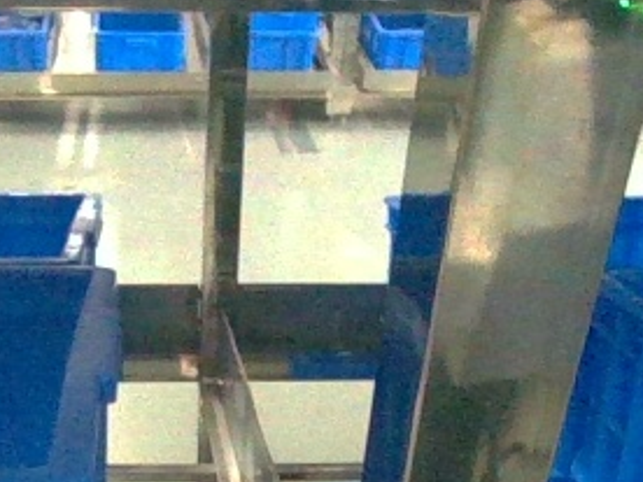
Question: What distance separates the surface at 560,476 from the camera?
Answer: The camera is 64.4 cm from the surface at 560,476.

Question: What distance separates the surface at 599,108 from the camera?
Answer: The camera is 20.1 cm from the surface at 599,108.

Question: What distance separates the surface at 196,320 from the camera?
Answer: The camera is 102.9 cm from the surface at 196,320.

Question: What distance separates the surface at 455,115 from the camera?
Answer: The camera is 20.7 cm from the surface at 455,115.

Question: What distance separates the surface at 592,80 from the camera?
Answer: The camera is 19.8 cm from the surface at 592,80.

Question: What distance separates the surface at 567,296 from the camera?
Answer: The camera is 21.8 cm from the surface at 567,296.

